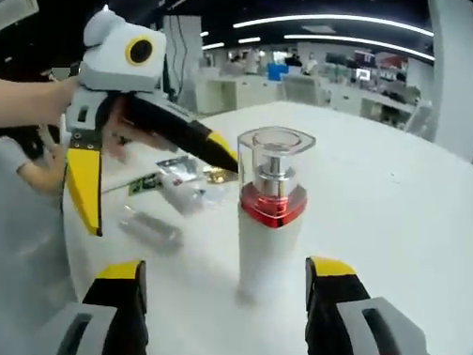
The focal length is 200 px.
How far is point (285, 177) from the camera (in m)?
0.109
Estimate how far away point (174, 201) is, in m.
0.333
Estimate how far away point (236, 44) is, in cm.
481.2
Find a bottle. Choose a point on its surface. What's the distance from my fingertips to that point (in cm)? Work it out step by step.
Where the fingertips would meet: pixel (241, 256), depth ≈ 12.8 cm
Bottle: pixel (273, 199), depth ≈ 11.3 cm
Ahead = object depth − fingertip depth = 11.3 − 12.8 = -1.5 cm
Right of the fingertips ≈ 1.7 cm
Down from the fingertips ≈ -4.1 cm
Straight-line distance = √(ahead² + right² + down²) = √((-1.5)² + 1.7² + (-4.1)²) = 4.7 cm
